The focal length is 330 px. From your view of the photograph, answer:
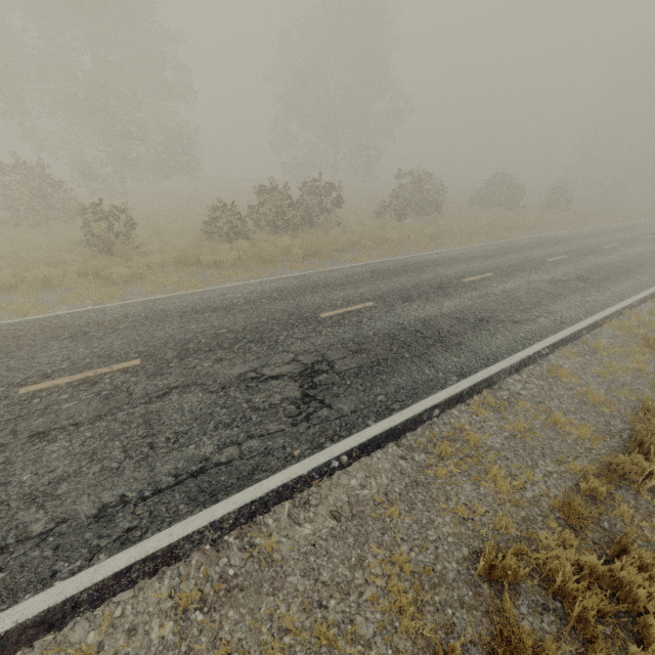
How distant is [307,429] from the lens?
495 centimetres

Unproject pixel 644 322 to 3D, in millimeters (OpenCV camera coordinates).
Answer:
(8984, -131, 9289)

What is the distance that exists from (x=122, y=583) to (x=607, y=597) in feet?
15.6

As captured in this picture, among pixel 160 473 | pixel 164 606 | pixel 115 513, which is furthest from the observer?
pixel 160 473

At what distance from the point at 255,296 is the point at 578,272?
12422 millimetres

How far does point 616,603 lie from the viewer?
3.28m

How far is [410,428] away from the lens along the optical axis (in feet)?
17.1

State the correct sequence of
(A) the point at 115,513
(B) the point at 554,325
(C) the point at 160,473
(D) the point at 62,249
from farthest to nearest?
(D) the point at 62,249 → (B) the point at 554,325 → (C) the point at 160,473 → (A) the point at 115,513

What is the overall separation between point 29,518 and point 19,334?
526 cm

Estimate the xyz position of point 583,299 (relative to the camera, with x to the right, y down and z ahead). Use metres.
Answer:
(8.10, -0.89, 10.34)

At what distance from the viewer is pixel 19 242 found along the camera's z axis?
45.9ft

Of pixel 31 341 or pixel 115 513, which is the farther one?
pixel 31 341

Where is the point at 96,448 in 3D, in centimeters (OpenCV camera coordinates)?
(-311, 163, 441)

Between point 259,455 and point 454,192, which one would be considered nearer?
point 259,455

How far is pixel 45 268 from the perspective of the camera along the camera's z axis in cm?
999

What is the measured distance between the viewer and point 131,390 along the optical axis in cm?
547

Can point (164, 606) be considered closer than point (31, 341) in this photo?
Yes

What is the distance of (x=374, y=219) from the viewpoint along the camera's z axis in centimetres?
2344

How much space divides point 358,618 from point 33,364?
673 cm

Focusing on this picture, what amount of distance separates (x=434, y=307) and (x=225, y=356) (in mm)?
5762
